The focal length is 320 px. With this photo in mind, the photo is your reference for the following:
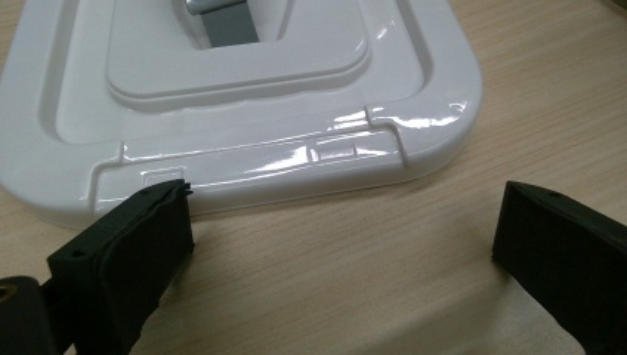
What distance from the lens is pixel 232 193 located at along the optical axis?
0.323 ft

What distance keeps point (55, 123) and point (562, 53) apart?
0.652 feet

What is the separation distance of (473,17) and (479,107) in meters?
0.060

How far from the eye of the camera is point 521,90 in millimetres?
124

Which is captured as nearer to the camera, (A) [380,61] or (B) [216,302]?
(B) [216,302]

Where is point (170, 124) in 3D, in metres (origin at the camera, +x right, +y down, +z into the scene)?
(-0.050, -0.018, 0.112)

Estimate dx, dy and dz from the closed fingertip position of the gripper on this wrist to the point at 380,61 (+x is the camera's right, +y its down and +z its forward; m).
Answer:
(0.016, -0.051, 0.011)

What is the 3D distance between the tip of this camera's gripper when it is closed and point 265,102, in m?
0.043

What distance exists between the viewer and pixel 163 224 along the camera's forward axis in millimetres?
74

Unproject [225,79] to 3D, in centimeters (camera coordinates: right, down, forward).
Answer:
(-3.1, -3.5, 11.4)

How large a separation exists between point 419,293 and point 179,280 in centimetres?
7.1

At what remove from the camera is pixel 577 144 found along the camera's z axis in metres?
0.114

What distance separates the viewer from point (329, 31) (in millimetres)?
124

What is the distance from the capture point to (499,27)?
5.49 inches

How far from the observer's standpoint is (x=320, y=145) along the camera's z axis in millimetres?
103

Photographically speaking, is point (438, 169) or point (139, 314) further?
point (438, 169)

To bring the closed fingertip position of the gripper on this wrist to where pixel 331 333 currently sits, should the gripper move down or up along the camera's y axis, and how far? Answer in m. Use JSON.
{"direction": "down", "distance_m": 0.037}

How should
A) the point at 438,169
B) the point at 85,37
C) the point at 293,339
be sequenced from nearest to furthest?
the point at 293,339 → the point at 438,169 → the point at 85,37

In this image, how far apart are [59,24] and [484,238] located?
17.8cm

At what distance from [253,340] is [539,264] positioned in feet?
0.244

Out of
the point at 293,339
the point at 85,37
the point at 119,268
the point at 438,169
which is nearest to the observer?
the point at 119,268

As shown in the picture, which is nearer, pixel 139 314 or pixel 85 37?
pixel 139 314

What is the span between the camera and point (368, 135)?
0.105 m

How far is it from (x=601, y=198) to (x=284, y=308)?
10.8 cm

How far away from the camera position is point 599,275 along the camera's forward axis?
0.060m

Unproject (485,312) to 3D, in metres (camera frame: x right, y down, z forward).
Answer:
(0.050, 0.039, 0.091)

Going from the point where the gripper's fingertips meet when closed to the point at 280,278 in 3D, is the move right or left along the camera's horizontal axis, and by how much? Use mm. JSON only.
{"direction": "left", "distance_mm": 20}
